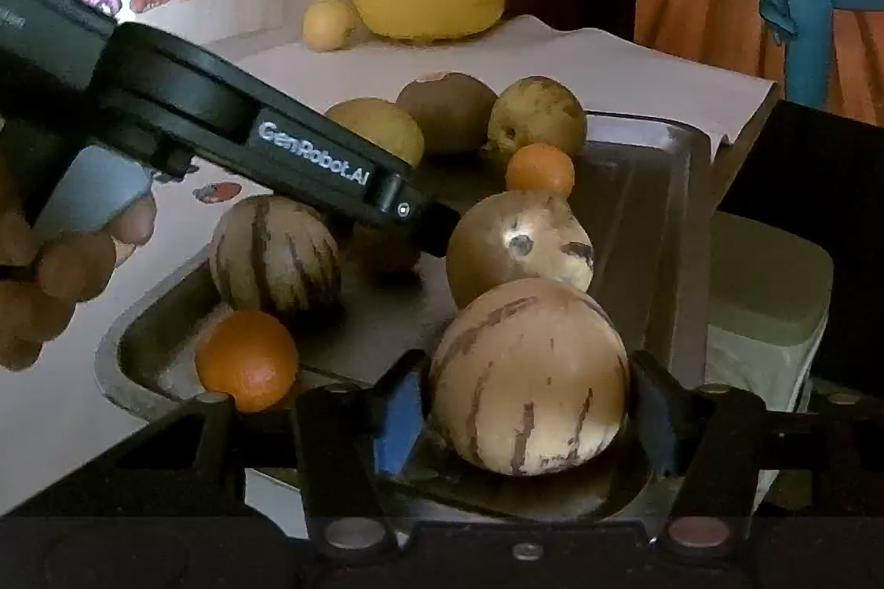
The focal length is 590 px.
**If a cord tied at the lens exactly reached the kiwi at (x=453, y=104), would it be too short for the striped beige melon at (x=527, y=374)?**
no

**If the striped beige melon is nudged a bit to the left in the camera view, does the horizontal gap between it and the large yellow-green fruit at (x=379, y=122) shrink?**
yes

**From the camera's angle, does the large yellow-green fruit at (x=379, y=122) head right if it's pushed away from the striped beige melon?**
no

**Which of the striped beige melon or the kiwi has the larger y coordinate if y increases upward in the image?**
the kiwi

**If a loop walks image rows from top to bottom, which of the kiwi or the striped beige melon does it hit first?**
the kiwi

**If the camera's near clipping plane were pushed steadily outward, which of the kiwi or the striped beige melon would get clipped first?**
the striped beige melon

